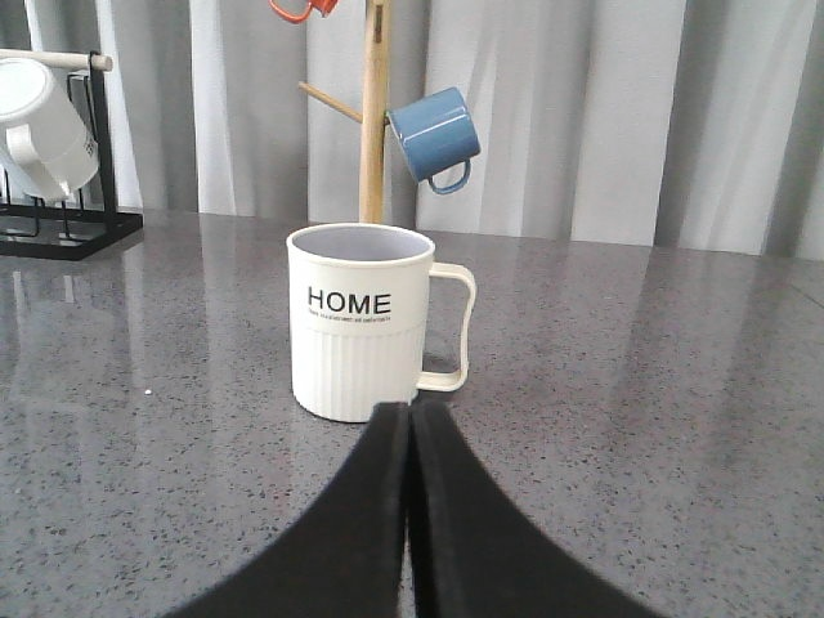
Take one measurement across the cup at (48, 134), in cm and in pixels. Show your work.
Real size: about 11.2 cm
Edge pixels: (48, 70), (48, 201)
Apparent size = 201 - 70 = 131 px
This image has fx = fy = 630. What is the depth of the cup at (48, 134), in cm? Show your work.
Distance from the camera = focal length * real size / apparent size = 630 * 11.2 / 131 = 53.9 cm
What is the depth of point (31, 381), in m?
0.378
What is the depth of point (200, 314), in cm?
48.7
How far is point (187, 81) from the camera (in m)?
0.760
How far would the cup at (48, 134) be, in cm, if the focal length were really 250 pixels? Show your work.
Distance from the camera = focal length * real size / apparent size = 250 * 11.2 / 131 = 21.4 cm
